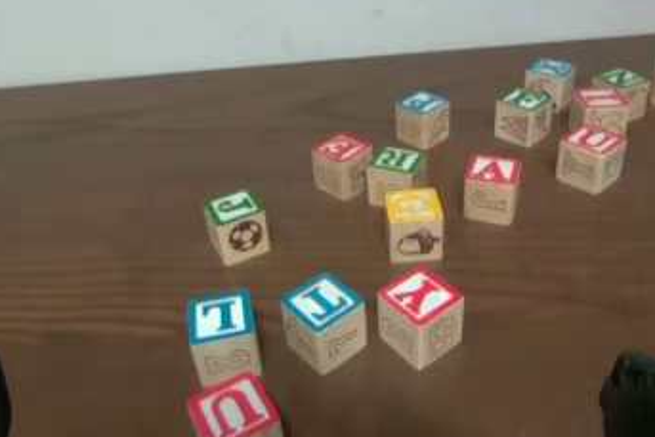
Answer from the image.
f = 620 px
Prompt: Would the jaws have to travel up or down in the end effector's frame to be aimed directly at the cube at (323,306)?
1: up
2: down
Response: 2

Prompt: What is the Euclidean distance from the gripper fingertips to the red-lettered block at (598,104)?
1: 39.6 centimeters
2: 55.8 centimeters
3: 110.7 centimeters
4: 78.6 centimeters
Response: 1

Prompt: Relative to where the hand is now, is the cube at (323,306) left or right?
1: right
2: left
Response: 1

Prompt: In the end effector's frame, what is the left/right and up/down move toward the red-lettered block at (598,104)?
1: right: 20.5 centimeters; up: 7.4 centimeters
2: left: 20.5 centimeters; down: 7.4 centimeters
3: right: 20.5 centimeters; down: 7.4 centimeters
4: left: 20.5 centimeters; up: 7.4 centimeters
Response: 3

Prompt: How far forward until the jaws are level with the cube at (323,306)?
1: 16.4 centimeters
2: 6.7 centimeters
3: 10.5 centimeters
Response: 1

